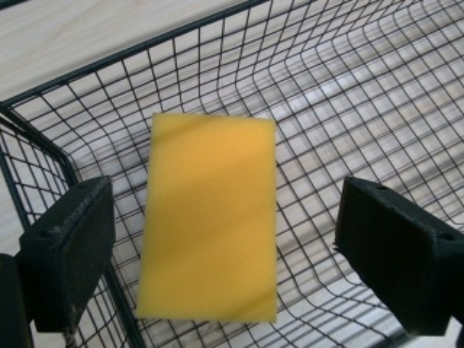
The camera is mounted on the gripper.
### Give me the range from the camera to the yellow sponge.
A: 50cm
B: 28cm
C: 16cm
D: 88cm
C

### need width of the yellow sponge
A: 42cm
B: 23cm
C: 12cm
D: 7cm
D

### Work out how long the yellow sponge is.
A: 22cm
B: 90cm
C: 44cm
D: 11cm
D

